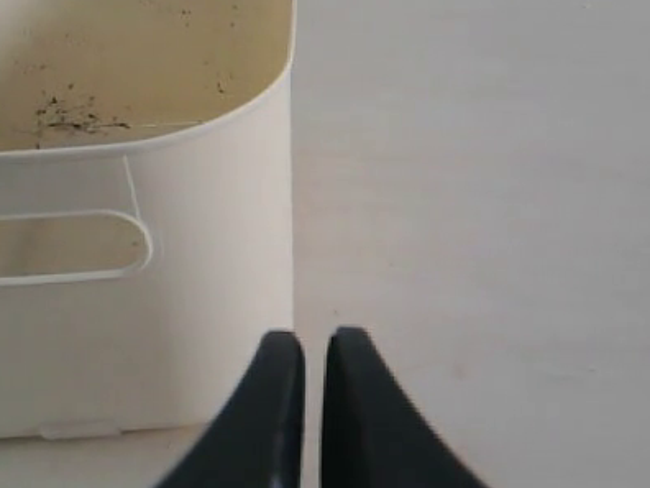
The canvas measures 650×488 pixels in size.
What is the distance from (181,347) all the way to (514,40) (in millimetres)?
387

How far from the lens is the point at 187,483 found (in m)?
0.078

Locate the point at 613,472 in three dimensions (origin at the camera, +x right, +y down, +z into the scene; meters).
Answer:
(0.106, 0.083, 0.310)

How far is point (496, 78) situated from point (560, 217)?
0.149 m

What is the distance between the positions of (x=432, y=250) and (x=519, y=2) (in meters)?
0.307

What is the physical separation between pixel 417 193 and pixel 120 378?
204 millimetres

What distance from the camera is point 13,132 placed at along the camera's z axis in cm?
42.6

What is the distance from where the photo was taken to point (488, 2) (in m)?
0.625

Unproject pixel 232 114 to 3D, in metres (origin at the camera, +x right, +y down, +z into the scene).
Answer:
(-0.026, -0.037, 0.228)

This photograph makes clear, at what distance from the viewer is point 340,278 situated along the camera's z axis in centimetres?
39.2

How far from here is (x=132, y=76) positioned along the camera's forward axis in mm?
477

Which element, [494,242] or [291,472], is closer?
[291,472]

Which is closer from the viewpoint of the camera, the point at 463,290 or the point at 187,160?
the point at 187,160

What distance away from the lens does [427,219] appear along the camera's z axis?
424 millimetres

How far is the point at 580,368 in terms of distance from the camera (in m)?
0.346

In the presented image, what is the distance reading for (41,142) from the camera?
453 mm

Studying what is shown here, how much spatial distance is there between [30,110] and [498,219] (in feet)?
0.852

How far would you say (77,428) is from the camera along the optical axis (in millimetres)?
322

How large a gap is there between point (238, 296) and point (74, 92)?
0.245 meters

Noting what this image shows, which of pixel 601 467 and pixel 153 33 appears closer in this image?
pixel 601 467

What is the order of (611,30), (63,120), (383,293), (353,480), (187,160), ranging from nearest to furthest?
(353,480) < (187,160) < (383,293) < (63,120) < (611,30)

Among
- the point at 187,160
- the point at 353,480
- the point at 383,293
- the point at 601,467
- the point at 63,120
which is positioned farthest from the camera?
the point at 63,120

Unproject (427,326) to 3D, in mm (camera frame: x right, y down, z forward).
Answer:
(46, 36, 367)
